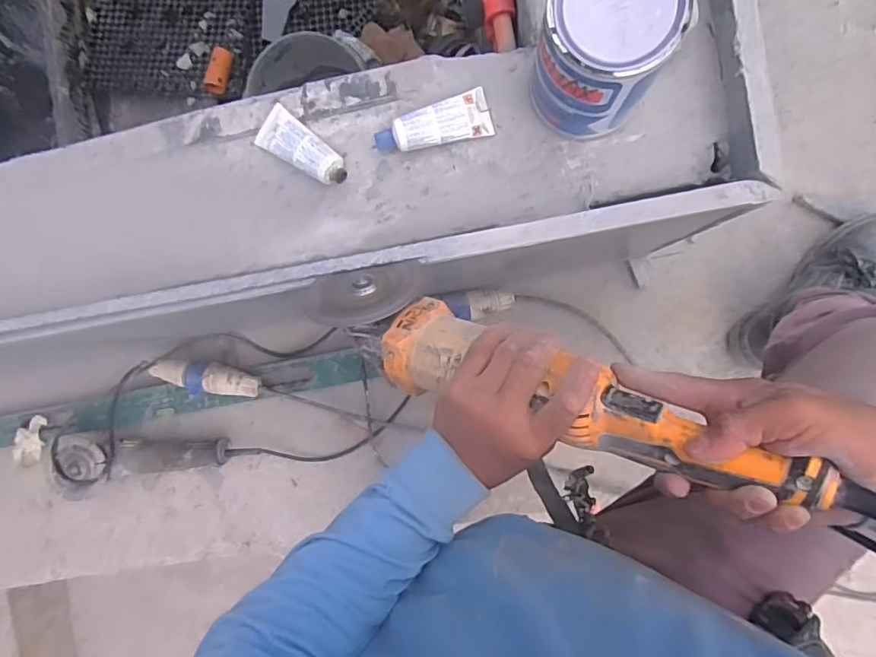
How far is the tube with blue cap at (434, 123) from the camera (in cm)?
49.7
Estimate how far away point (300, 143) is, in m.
0.500
